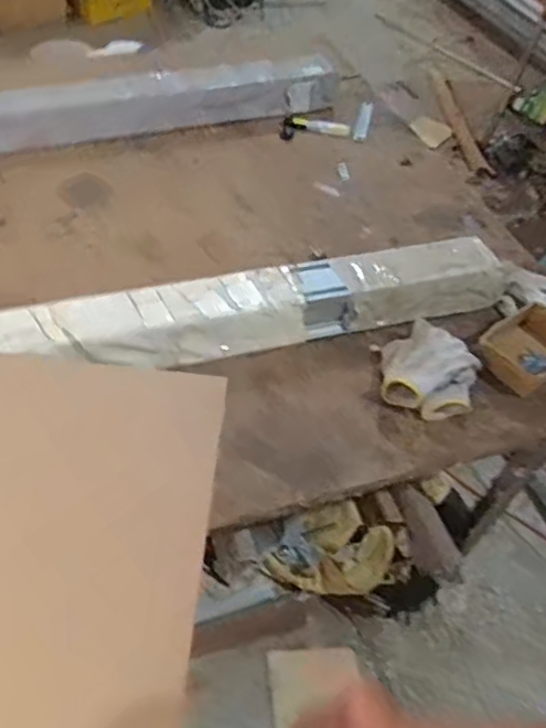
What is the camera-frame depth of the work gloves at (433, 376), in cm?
103.1
